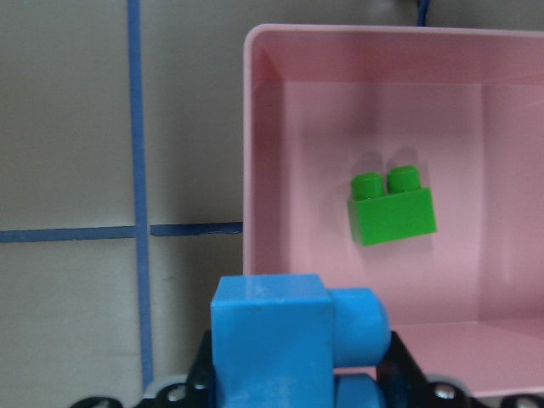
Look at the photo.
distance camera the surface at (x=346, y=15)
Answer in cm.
approximately 34.4 centimeters
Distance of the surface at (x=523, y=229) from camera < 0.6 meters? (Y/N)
Y
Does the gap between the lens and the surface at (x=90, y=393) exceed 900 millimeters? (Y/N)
N
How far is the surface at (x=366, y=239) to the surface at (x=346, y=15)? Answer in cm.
approximately 19.5 centimeters
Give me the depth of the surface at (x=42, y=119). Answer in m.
approximately 0.328 meters
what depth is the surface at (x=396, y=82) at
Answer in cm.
approximately 34.8 centimeters
